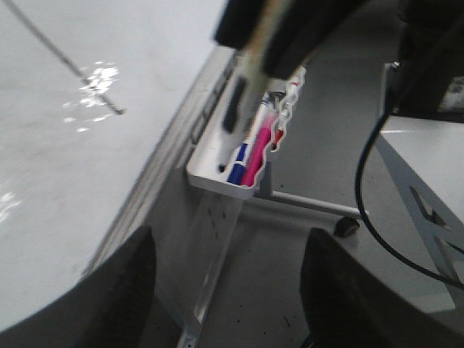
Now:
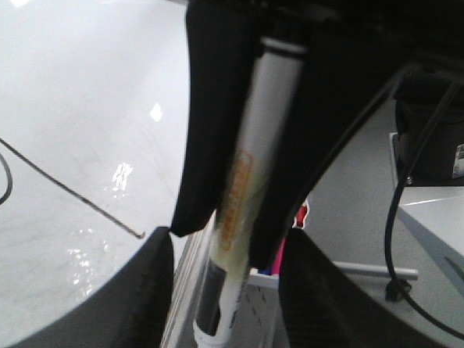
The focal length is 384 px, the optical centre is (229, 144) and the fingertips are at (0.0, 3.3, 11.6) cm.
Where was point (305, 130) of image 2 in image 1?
out of view
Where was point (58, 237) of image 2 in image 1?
[30, 92]
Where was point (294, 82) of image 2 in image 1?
out of view
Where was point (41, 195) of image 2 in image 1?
[18, 42]
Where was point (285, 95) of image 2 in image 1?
out of view
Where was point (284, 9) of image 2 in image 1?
out of view
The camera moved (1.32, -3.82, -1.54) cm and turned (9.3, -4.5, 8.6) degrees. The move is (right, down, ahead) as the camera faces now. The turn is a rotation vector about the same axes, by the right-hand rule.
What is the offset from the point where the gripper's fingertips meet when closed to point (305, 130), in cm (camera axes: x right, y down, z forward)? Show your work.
Match in image 1: out of view, so can't triangulate
Depth ≈ 10.1 cm
Right of the camera = (x − centre x) × depth / focal length = (305 − 229) × 10.1 / 384 = 2.0 cm
Down from the camera = (y − centre y) × depth / focal length = (130 − 144) × 10.1 / 384 = -0.4 cm
From the fingertips = (right, down, depth) − fingertips = (2.0, -0.4, 10.1) − (0.0, 3.3, 11.6) = (2.0, -3.7, -1.5) cm
Between the fingers? no
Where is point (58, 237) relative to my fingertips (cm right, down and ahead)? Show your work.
Match in image 1: (30, 92)
Lens distortion: small
Corrected for the turn = (30, 92) rotated by (-9.3, 4.5, -8.6) degrees = (67, 182)
Shift in y = 182 − 237 = -55 px
Pixels from centre = 182 − 144 = 38 px
Depth = (focal length × move down − pixels from centre × move ahead) / shift = (384 × (-3.82) − 38 × (-1.54)) / (-55) = (-1466.88 − (-58.52)) / (-55) = -1408.36 / (-55) = 25.6 cm
Right of the camera = (x − centre x) × depth / focal length = (58 − 229) × 25.6 / 384 = -11.4 cm
Down from the camera = (y − centre y) × depth / focal length = (237 − 144) × 25.6 / 384 = 6.2 cm
From the fingertips = (right, down, depth) − fingertips = (-11.4, 6.2, 25.6) − (0.0, 3.3, 11.6) = (-11.4, 2.9, 14.0) cm
Between the fingers? no
